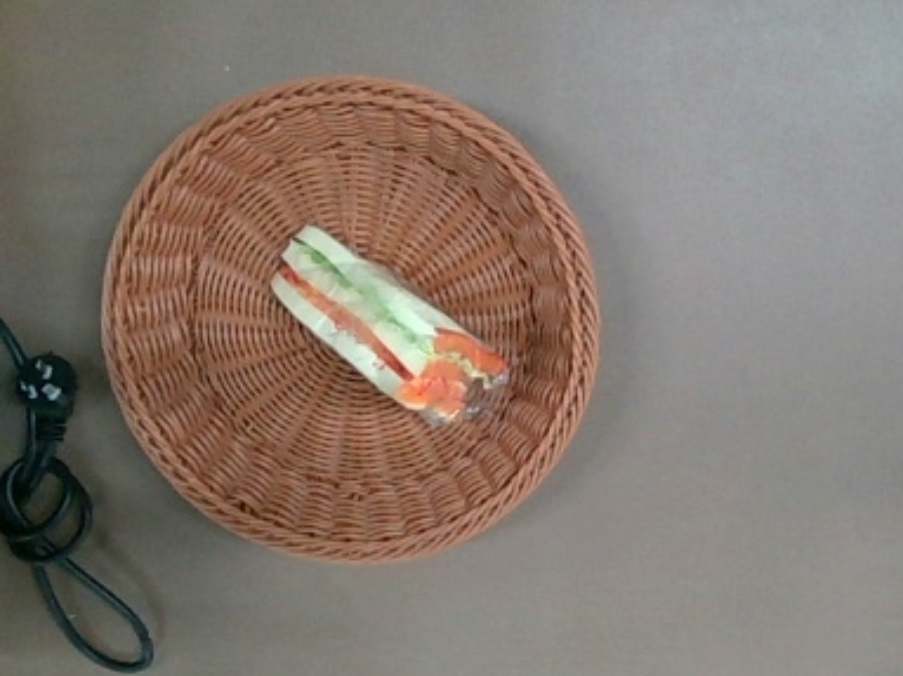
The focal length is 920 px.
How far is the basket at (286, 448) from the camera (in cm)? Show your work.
Real size ≈ 29.3 cm
Edges: (102, 320), (597, 320)
Size in the image = 597 - 102 = 495 px
Depth = focal length · real size / size in the image = 920 · 29.3 / 495 = 54.5 cm
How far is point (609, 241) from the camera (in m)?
0.590
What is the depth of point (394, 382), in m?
0.527
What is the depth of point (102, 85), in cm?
56.0
